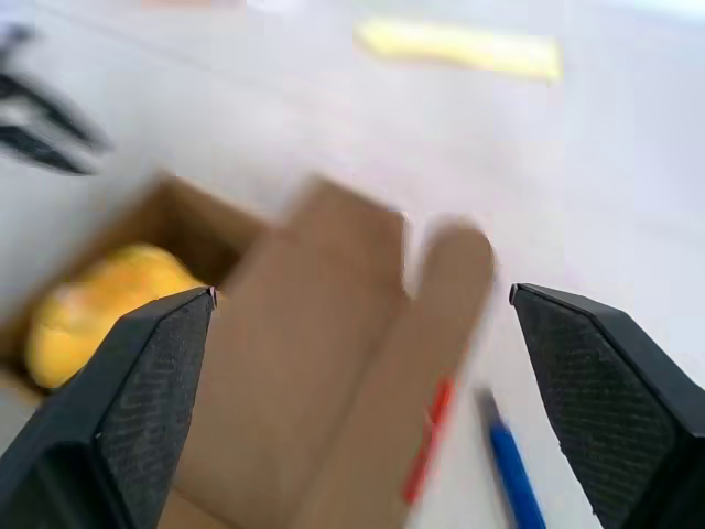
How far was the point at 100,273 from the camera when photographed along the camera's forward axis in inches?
9.35

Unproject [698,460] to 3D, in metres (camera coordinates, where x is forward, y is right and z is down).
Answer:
(0.054, 0.045, 0.025)

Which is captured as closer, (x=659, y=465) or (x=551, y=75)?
(x=659, y=465)

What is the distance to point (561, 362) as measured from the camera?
0.269ft

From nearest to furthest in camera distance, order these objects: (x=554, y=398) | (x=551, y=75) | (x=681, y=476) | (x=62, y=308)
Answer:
(x=681, y=476)
(x=554, y=398)
(x=62, y=308)
(x=551, y=75)

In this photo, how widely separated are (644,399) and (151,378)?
0.073 metres

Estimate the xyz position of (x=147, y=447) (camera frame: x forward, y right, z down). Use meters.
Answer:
(0.066, -0.030, 0.028)

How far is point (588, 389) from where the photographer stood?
7.3 cm

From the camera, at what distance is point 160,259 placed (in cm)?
24.5

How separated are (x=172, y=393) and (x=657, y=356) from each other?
0.079 m

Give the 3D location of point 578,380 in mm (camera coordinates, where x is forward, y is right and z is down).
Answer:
(76, 41, 21)

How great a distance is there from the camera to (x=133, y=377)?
6.2cm

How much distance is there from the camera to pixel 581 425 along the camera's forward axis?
2.98 inches

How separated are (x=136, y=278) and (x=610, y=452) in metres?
0.231

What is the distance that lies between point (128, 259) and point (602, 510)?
0.242m

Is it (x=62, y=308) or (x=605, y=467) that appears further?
(x=62, y=308)

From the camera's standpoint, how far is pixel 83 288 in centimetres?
23.1

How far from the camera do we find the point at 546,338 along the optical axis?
0.088 meters

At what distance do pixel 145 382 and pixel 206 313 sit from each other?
0.032m

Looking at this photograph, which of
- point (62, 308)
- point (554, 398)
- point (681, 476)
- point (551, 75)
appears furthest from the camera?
point (551, 75)

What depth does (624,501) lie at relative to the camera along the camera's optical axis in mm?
65

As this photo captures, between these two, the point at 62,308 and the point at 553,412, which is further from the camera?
the point at 62,308
